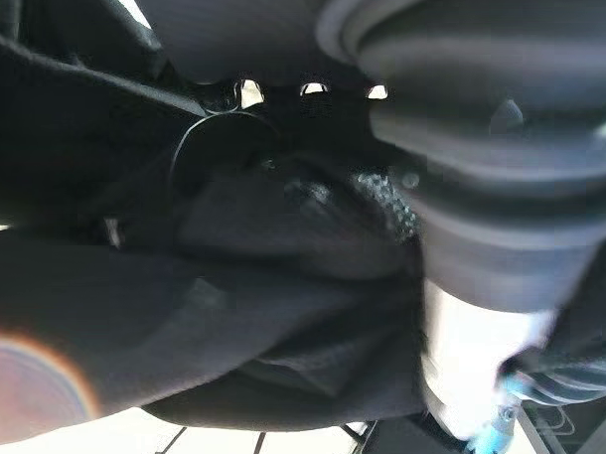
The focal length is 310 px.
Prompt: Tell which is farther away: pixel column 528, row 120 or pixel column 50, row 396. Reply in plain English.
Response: Pixel column 50, row 396 is farther.

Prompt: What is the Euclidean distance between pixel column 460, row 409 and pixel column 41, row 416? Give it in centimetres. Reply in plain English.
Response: Best guess: 15cm.

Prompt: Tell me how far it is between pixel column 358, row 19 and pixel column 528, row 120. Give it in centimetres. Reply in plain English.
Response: It comes to 4cm.

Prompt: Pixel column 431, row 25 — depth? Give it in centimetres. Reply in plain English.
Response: Pixel column 431, row 25 sits about 6cm away.

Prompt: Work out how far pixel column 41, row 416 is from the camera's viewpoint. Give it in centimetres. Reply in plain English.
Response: I'd say 9cm.

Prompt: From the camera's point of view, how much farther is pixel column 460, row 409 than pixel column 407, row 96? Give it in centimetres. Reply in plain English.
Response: My estimate is 6cm.

